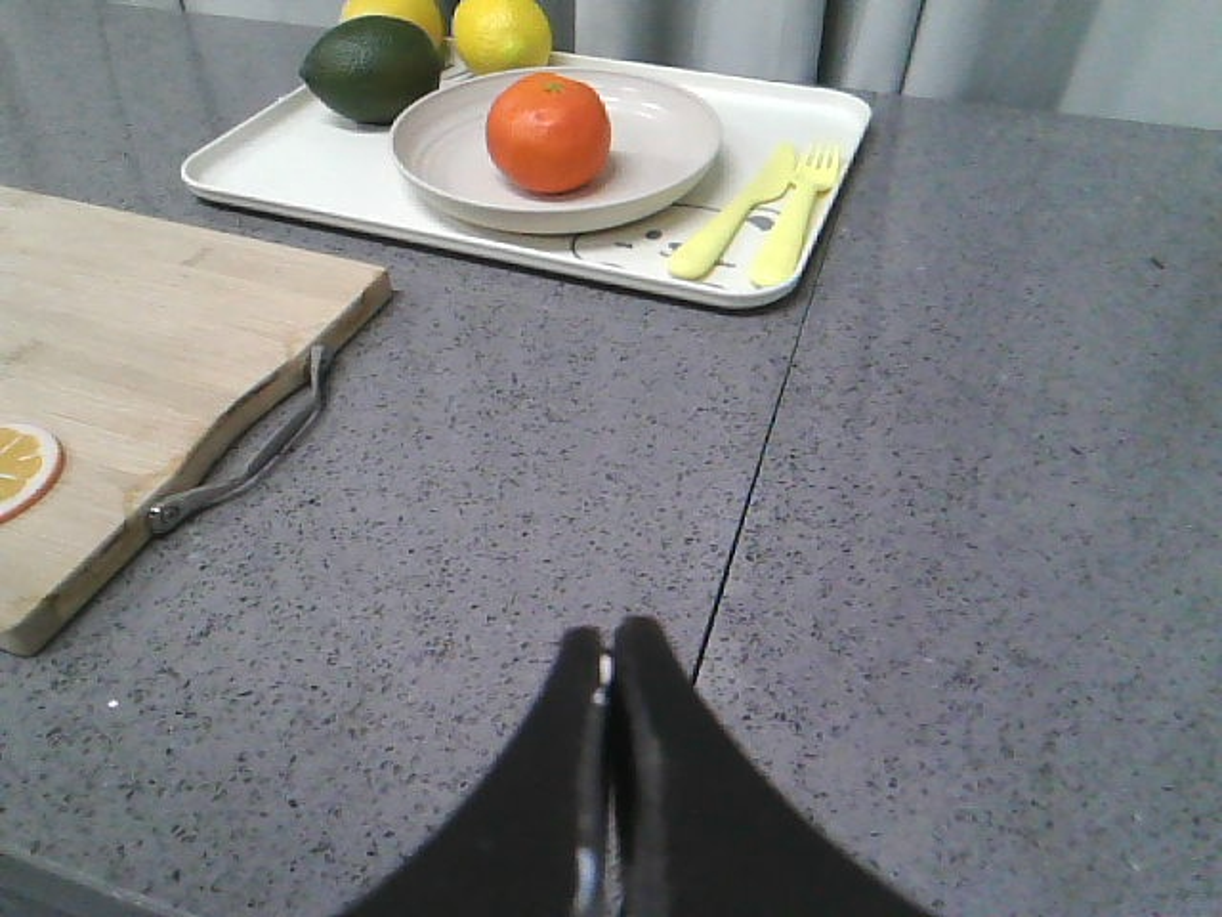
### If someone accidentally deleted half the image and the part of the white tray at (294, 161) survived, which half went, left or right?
right

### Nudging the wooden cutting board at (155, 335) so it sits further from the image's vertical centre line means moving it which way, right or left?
left

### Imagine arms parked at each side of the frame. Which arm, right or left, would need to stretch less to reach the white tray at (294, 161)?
left

